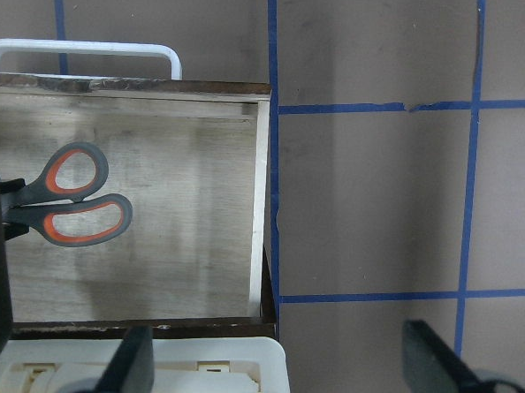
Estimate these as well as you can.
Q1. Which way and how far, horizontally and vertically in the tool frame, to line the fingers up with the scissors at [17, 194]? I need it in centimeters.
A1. The in-plane displacement from the gripper axis to the scissors at [17, 194] amounts to 18.4 cm to the left and 3.3 cm up.

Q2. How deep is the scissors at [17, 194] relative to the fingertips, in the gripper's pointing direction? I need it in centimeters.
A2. The approach-axis offset between the TCP and the scissors at [17, 194] is 15.1 cm.

